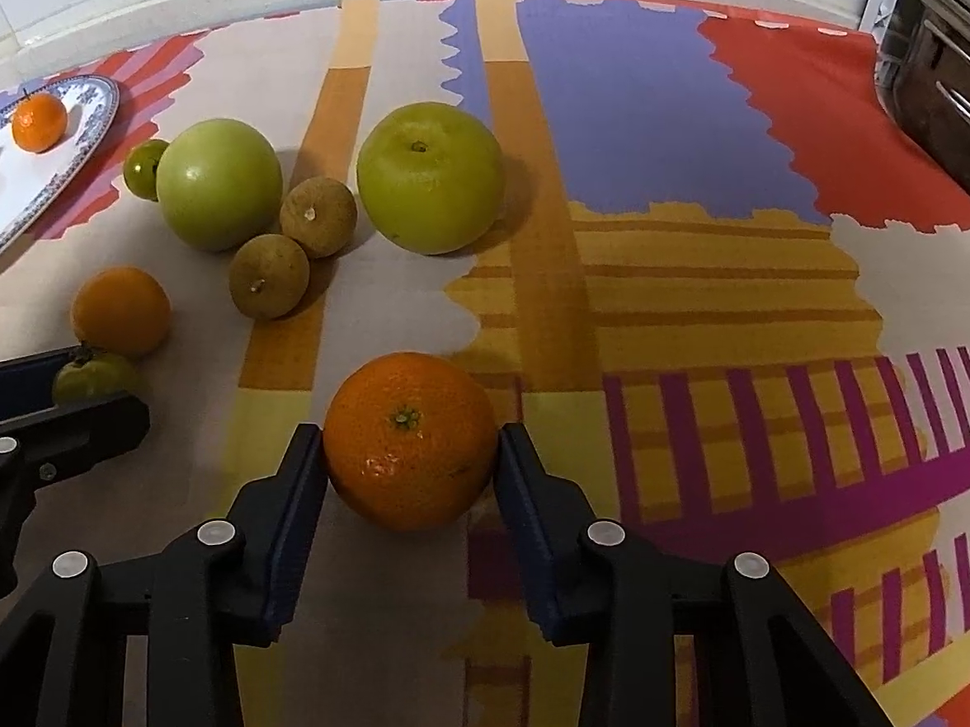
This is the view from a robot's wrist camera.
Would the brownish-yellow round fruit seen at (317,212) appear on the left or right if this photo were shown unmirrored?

left

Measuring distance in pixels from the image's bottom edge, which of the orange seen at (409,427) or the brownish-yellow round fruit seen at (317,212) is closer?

the orange

